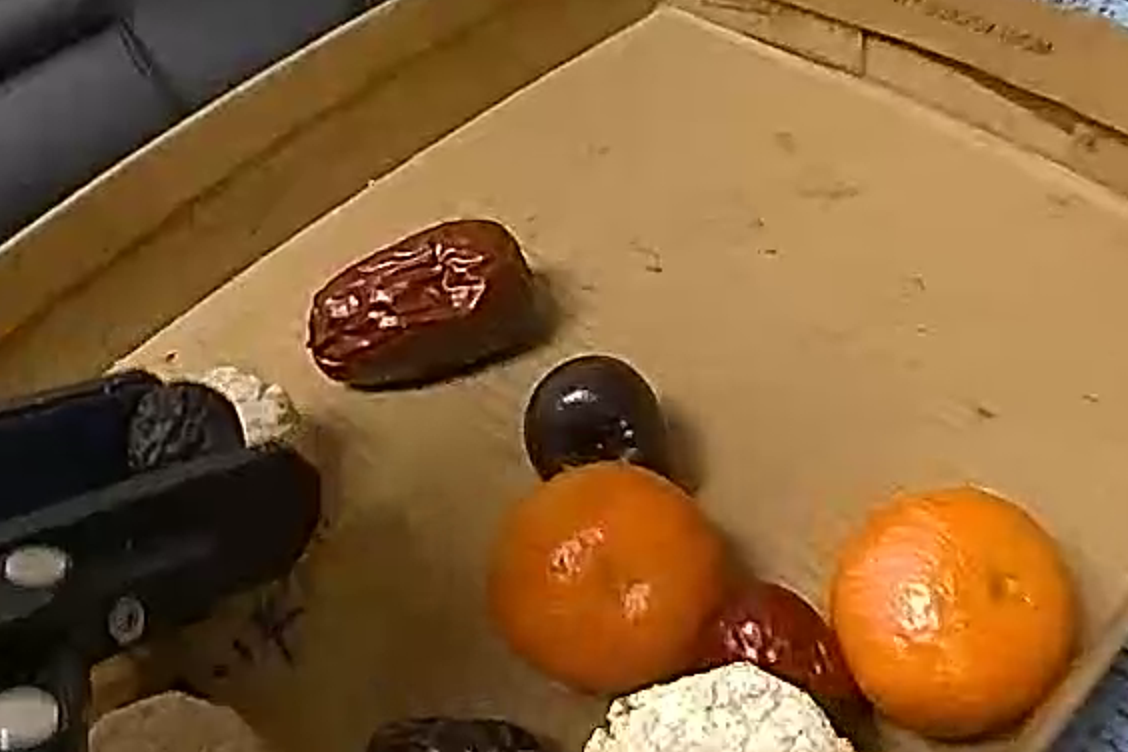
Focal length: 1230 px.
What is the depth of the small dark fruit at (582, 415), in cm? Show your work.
Real size ≈ 2.2 cm
Opposite edges: (522, 418), (660, 413)
Apparent size = sqrt((660 - 522)^2 + (418 - 413)^2) = 138 px
Depth = focal length * real size / apparent size = 1230 * 2.2 / 138 = 19.6 cm
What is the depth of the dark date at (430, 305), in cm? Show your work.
Real size ≈ 4.4 cm
Opposite edges: (310, 353), (529, 266)
Apparent size = sqrt((529 - 310)^2 + (353 - 266)^2) = 236 px
Depth = focal length * real size / apparent size = 1230 * 4.4 / 236 = 22.9 cm
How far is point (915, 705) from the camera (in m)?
0.17
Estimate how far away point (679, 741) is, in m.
0.11
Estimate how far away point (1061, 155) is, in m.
0.26
